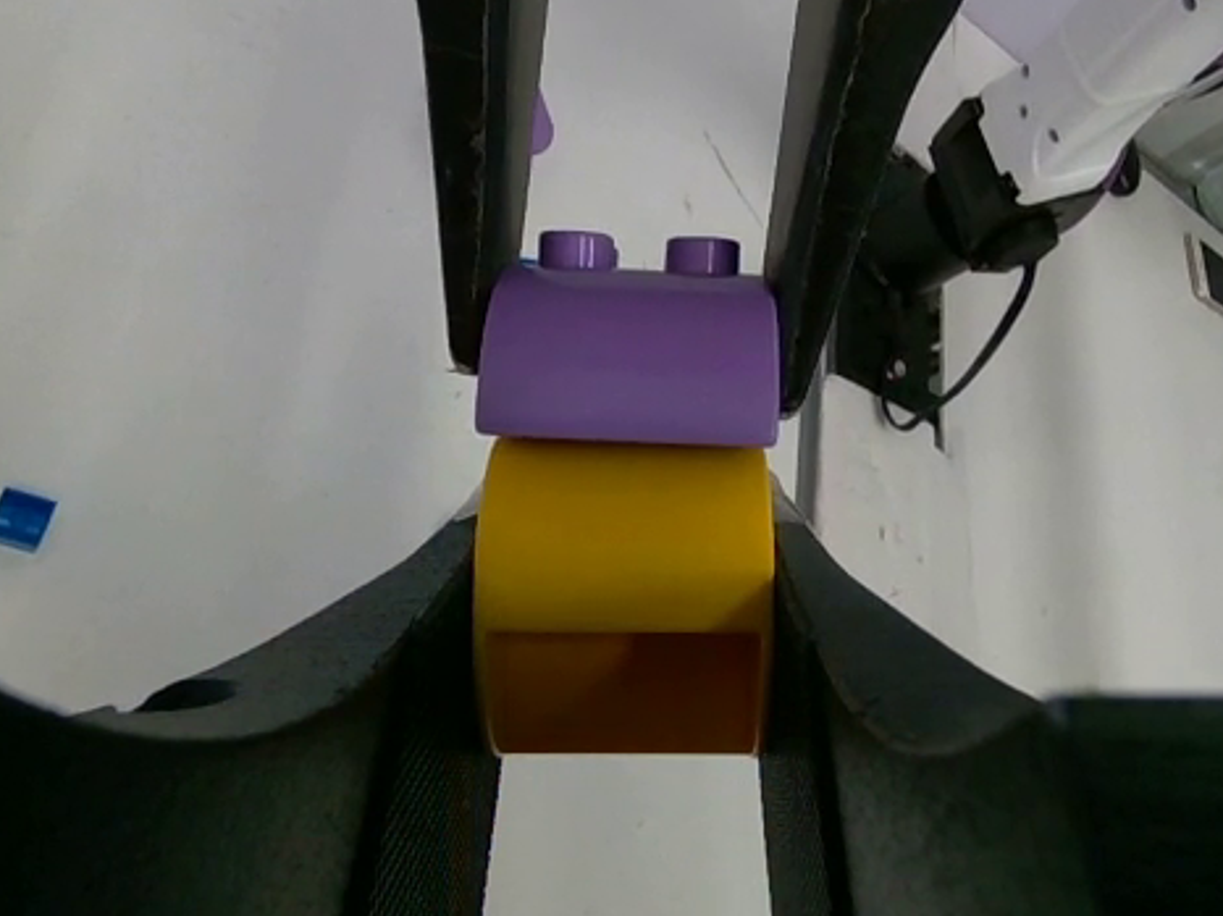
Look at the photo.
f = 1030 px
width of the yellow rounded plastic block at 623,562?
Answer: Roughly 31 millimeters
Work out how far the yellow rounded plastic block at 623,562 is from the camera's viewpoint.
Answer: Roughly 106 millimeters
